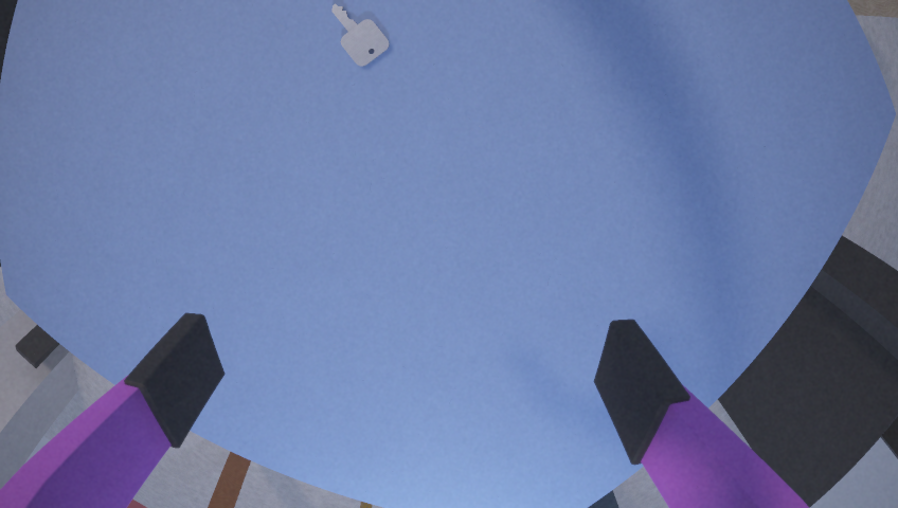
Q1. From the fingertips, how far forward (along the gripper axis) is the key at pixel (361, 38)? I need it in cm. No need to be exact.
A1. approximately 19 cm

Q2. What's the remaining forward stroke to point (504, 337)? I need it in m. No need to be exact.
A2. approximately 0.20 m

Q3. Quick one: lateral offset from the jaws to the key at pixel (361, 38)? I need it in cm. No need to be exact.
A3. left: 4 cm

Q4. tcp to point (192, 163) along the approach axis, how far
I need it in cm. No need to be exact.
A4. approximately 19 cm

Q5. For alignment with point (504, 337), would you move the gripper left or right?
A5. right

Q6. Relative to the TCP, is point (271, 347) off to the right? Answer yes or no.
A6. no

